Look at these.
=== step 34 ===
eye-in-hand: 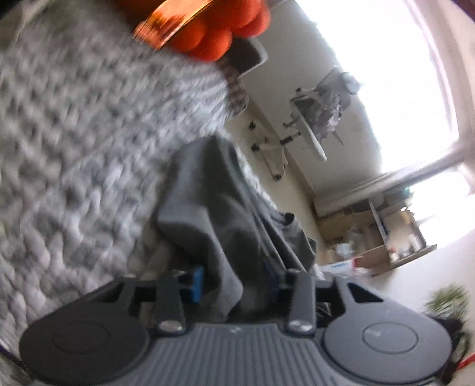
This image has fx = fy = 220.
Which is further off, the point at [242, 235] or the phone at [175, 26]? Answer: The phone at [175, 26].
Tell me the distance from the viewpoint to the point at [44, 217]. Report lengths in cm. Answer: 11.1 cm.
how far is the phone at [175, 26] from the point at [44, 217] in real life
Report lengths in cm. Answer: 40.5 cm.
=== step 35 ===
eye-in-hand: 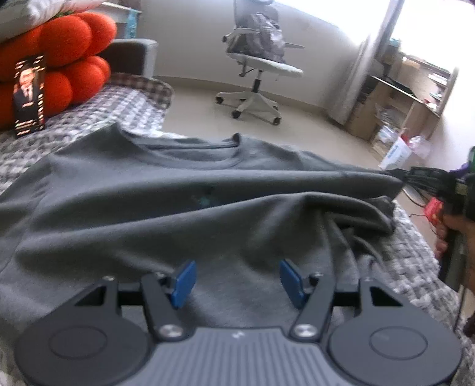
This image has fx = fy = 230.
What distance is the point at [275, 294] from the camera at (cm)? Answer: 17.2 cm.
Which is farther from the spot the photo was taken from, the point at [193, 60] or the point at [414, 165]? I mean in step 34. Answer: The point at [414, 165].
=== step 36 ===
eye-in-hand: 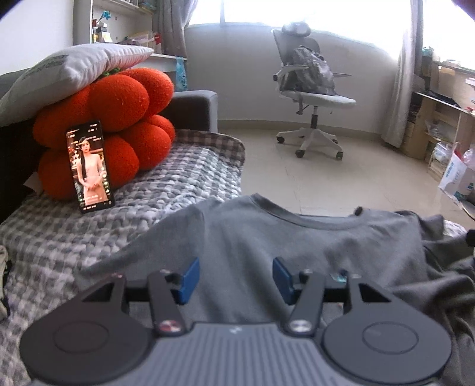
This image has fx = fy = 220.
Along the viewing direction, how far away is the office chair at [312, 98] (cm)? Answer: 131.4 cm.
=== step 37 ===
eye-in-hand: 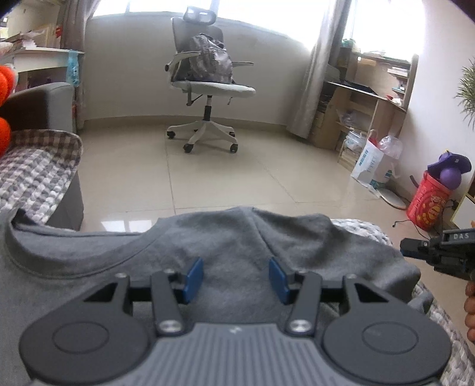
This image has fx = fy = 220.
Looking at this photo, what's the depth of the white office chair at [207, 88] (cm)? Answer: 123.6 cm.
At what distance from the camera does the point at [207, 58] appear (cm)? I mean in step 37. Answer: 119.8 cm.
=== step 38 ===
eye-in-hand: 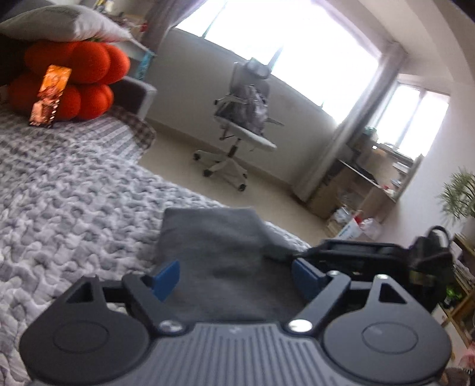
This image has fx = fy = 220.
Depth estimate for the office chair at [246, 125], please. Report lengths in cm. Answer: 172.9 cm.
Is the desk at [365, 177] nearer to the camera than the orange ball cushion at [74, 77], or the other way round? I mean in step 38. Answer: The orange ball cushion.
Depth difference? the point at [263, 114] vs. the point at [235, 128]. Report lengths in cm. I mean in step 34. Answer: 56.5 cm.
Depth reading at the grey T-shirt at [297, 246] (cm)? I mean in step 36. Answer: 25.7 cm.
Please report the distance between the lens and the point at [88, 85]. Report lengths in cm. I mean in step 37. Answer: 142.8 cm.
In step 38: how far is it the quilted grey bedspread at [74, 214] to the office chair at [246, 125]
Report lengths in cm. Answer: 168.4 cm.
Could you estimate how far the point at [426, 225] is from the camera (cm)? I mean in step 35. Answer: 126.2 cm.
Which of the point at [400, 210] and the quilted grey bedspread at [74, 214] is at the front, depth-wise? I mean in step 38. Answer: The quilted grey bedspread at [74, 214].
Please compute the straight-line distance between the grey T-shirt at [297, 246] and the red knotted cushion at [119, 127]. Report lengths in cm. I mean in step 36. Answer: 40.1 cm.
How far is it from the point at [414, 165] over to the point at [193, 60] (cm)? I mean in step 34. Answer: 275.7 cm.
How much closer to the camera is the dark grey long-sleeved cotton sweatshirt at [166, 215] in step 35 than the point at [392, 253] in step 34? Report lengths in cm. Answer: 169.2 cm.
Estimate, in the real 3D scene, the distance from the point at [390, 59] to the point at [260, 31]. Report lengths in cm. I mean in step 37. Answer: 132.6 cm.
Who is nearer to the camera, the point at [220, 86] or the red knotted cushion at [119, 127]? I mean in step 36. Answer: The red knotted cushion at [119, 127].
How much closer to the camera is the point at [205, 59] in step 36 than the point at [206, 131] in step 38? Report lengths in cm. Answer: 55.7 cm.
